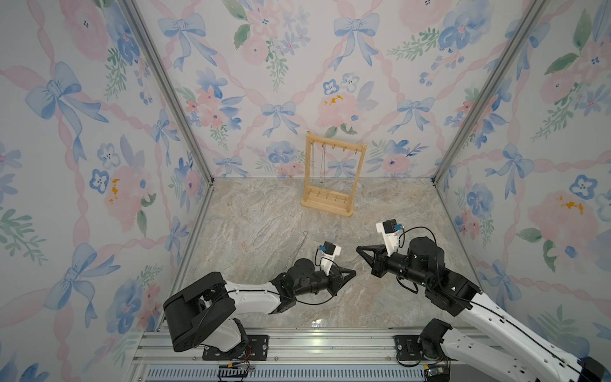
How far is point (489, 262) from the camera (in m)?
0.898
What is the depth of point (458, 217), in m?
1.100
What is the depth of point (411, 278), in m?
0.587
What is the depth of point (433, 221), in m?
1.070
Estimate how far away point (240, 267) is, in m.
0.930
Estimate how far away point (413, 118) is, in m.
1.008
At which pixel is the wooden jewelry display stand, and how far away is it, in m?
(318, 199), 1.107 m
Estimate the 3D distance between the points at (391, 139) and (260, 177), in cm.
66.8
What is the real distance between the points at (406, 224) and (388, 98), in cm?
53.9
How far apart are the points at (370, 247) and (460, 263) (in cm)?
53.1
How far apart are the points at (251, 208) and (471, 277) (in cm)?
95.8
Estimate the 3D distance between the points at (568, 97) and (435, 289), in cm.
63.1
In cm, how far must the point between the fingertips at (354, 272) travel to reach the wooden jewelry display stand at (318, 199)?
43.9
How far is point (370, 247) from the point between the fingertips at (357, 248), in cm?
5.3
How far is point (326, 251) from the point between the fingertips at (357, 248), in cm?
9.4
